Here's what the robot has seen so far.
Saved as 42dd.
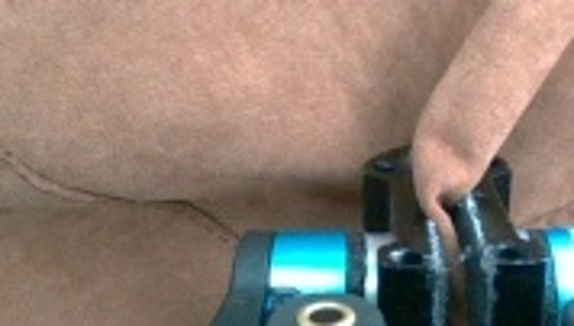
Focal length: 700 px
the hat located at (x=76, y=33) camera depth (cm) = 12.7
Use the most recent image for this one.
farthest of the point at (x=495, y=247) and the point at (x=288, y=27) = point at (x=288, y=27)
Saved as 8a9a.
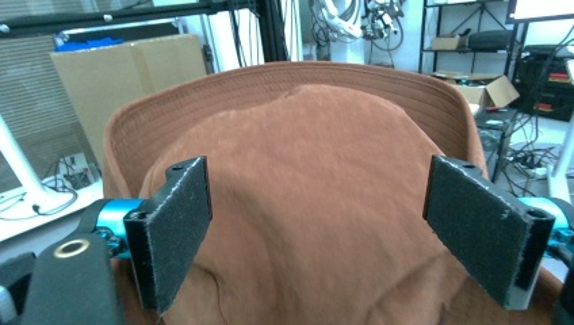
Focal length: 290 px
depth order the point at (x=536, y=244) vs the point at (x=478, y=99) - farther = point at (x=478, y=99)
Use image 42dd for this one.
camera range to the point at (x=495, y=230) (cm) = 8.8
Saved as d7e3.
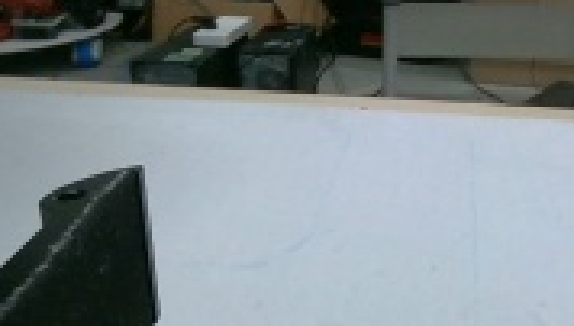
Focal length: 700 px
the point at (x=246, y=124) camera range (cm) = 44.5
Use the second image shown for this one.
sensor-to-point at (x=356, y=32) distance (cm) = 248.1
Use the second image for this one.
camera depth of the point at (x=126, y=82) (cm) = 161.2
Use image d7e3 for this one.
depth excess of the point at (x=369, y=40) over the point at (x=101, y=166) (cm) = 245.1
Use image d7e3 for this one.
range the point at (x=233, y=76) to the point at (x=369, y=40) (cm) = 117.9
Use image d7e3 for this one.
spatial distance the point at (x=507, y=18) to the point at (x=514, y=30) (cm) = 4.2
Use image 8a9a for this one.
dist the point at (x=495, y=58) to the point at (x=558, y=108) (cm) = 67.4
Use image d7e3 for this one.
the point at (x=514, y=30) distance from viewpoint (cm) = 189.2
